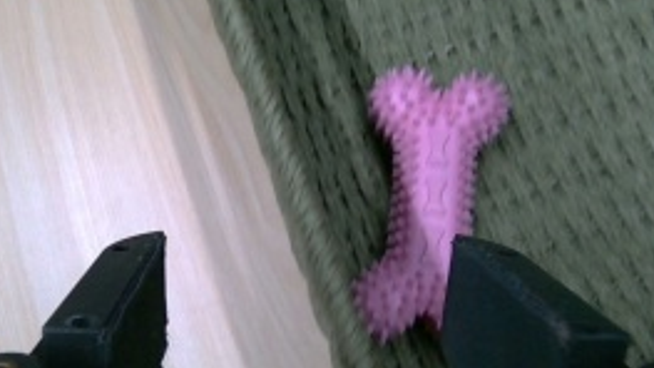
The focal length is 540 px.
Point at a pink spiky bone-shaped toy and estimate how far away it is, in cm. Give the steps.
Position in the image: (438, 125)
Edges: (420, 315), (440, 90)
Size in the image = sqrt((440 - 420)**2 + (315 - 90)**2) = 226 px
Real size ~ 9.4 cm
Depth = focal length * real size / size in the image = 540 * 9.4 / 226 = 22.5 cm
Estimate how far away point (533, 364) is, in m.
0.07
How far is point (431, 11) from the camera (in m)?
0.26
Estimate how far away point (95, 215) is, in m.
0.27
